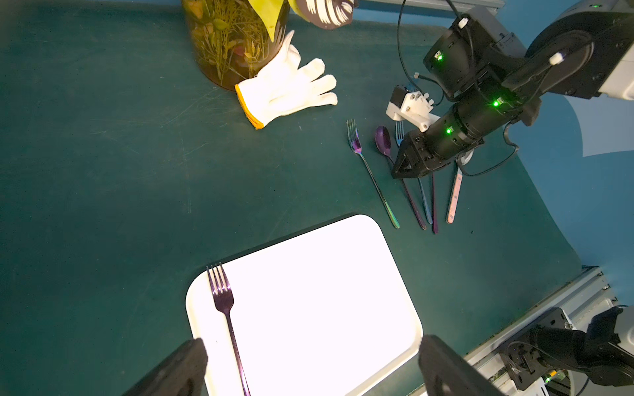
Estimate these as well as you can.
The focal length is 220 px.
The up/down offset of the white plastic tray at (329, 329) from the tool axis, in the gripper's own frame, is 197 millimeters down.
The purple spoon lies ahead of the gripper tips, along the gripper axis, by 380 millimeters.
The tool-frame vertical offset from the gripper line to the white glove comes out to 92 millimeters up.
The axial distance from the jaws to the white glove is 372 millimeters.
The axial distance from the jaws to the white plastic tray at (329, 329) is 154 millimeters.
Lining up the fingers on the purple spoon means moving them 133 millimeters right and 19 millimeters up.
